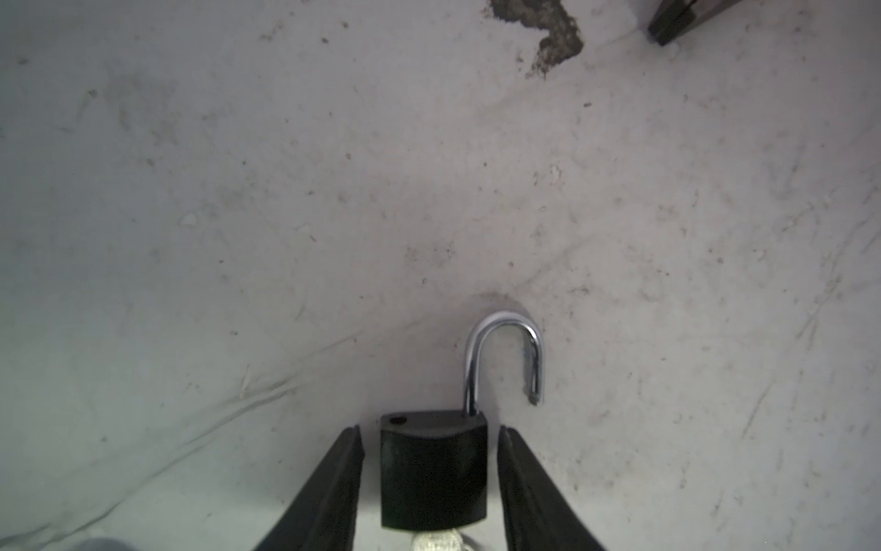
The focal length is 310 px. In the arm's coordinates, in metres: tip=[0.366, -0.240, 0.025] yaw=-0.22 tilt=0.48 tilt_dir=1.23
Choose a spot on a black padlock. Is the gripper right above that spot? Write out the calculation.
Black padlock: at (434, 469)
Spot straight below the gripper: (430, 450)
Offset right in the picture ~ 0.001 m
Offset up in the picture ~ -0.001 m
Picture right, in the arm's axes = (cos(yaw), sin(yaw)) = (cos(-0.22), sin(-0.22)) = (0.976, -0.218)
Picture up, in the arm's axes = (-sin(yaw), cos(yaw)) = (0.218, 0.976)
Move = offset right * picture right + offset up * picture up = 0.001 * (0.976, -0.218) + (-0.001) * (0.218, 0.976) = (0.001, -0.001) m
New position = tip + move = (0.366, -0.240) + (0.001, -0.001) = (0.367, -0.241) m
Length of the move = sqrt(0.001**2 + (-0.001)**2) = 0.001 m
Lined up (within 0.02 m)? 0.001 < 0.02, so yes
